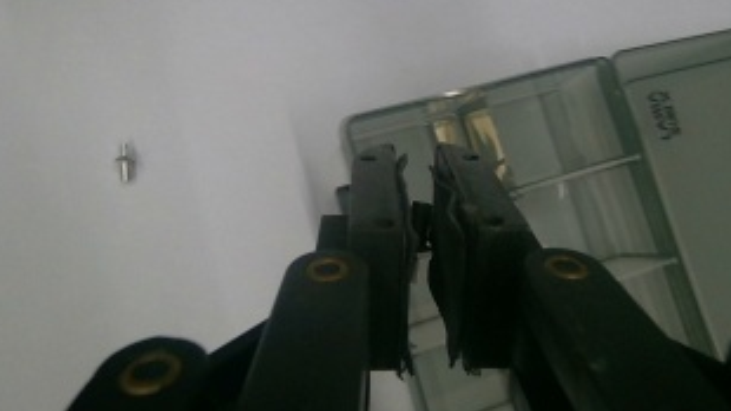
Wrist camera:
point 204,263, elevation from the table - 0.0 centimeters.
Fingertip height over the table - 13.6 centimeters.
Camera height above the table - 24.6 centimeters.
